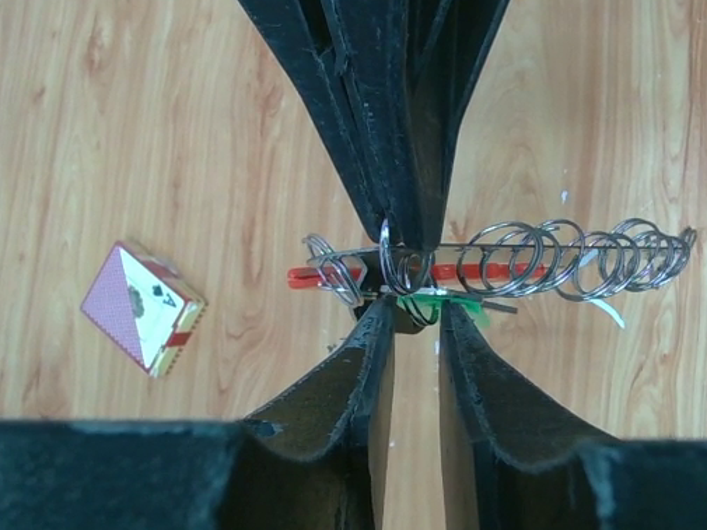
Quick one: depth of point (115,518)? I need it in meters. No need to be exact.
Roughly 0.03 meters.
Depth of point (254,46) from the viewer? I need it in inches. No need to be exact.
About 19 inches.
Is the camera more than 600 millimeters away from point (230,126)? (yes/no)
no
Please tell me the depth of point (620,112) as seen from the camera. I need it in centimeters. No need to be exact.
Estimated at 35 centimeters.
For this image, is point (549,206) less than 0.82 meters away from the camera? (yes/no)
yes
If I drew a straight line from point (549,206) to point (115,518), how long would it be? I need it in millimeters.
They're about 364 millimeters apart.
